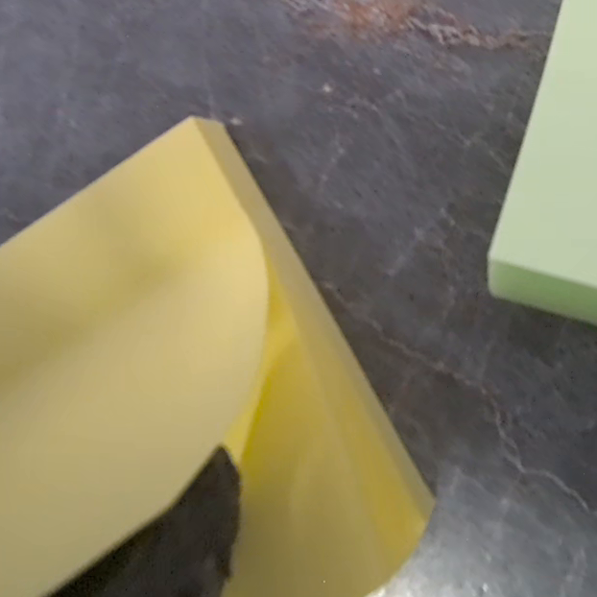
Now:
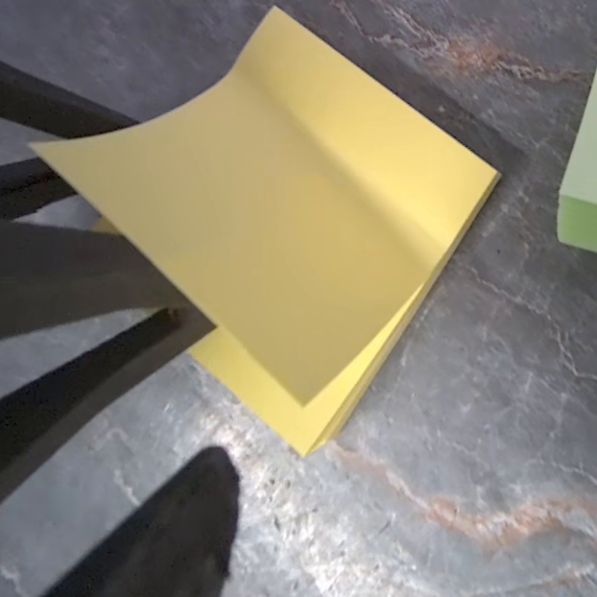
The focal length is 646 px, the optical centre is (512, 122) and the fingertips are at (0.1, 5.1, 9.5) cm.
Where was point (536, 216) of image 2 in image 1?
[465, 246]
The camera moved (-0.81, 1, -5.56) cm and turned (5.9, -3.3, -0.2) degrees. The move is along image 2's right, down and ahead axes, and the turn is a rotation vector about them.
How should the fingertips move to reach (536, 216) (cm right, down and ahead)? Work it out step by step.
Match in image 1: (465, 246)
Lens distortion: small
With the camera's turn undone = (465, 246) rotated by (-5.9, 3.3, 0.2) degrees = (501, 316)
Shift in y = 316 - 216 = 100 px
Pixels from centre = 316 - 122 = 194 px
Depth = (focal length * move down - pixels from centre * move ahead) / shift = (646 * 1 - 194 * (-5.56)) / 100 = (646 - (-1078.64)) / 100 = 1724.64 / 100 = 17.2 cm
Right of the camera: about 0.6 cm
Down from the camera: about 2.3 cm
Offset = (right, down, depth) - fingertips = (0.6, 2.3, 17.2) - (0.1, 5.1, 9.5) = (0.5, -2.8, 7.7) cm
Between the fingers? no
